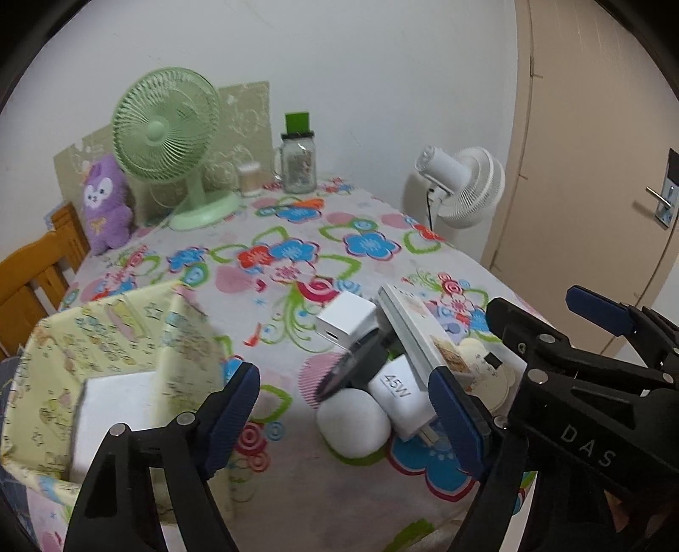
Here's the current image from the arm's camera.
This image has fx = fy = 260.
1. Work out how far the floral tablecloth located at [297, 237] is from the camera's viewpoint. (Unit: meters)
0.390
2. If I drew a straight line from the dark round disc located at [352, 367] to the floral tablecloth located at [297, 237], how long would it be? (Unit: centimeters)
25.9
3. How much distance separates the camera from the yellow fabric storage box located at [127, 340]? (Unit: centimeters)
16.3
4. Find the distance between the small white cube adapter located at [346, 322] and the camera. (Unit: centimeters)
23.1
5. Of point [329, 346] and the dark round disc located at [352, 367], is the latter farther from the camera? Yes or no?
no
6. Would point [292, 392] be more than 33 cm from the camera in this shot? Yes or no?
no
